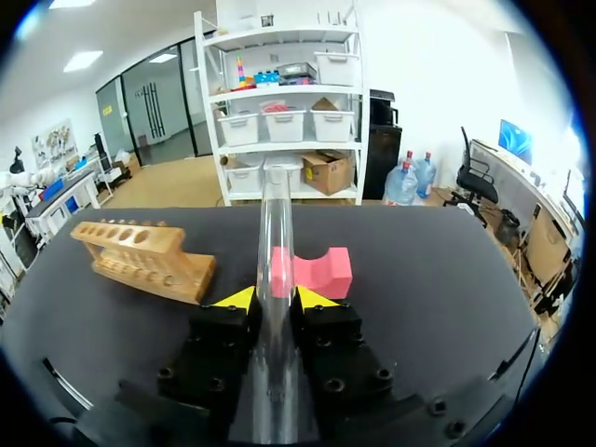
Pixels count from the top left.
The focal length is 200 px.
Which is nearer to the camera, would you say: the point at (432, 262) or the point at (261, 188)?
the point at (432, 262)
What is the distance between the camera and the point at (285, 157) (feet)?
5.1 ft
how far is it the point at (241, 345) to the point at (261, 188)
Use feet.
5.2 ft
